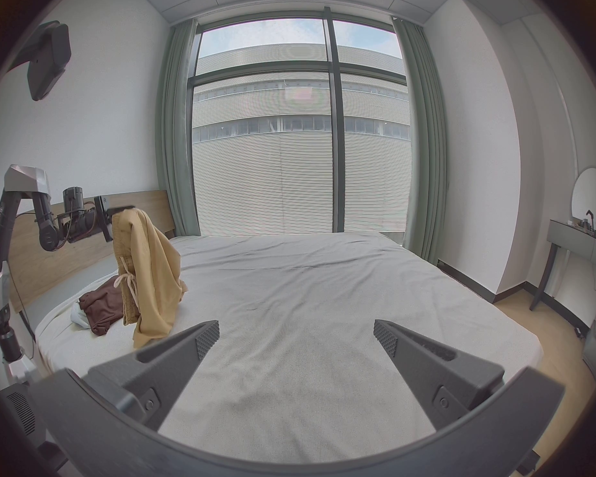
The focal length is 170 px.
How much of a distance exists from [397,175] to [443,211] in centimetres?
61.9

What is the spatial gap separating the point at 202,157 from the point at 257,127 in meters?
0.616

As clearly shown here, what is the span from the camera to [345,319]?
18.51 inches

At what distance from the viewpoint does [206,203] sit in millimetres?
1518

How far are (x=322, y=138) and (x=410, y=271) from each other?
1.339 meters

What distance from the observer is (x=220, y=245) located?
3.954ft

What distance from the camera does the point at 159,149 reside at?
46.87 inches

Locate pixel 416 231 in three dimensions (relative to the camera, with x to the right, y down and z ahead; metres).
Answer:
(1.136, -0.063, 1.406)

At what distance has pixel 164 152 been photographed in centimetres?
119.6

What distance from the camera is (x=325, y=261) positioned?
895mm

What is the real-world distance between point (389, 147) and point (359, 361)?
66.12 inches

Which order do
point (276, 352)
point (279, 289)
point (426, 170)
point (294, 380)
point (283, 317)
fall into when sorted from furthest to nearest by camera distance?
point (426, 170)
point (279, 289)
point (283, 317)
point (276, 352)
point (294, 380)

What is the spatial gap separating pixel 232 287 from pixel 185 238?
1.048 meters

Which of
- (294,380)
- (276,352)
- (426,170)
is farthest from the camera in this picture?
(426,170)

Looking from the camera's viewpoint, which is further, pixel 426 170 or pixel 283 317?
pixel 426 170

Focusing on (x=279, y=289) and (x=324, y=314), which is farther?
(x=279, y=289)

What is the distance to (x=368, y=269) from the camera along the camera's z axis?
0.785m

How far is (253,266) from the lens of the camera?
33.75 inches

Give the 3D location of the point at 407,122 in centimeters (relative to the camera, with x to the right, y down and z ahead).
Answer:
(108.0, -113.5, 125.0)

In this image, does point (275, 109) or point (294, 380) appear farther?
point (275, 109)

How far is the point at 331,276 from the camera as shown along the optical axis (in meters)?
0.743

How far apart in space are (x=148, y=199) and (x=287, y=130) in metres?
1.376

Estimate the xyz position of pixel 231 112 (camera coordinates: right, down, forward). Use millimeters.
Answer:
(-637, -1206, 1306)
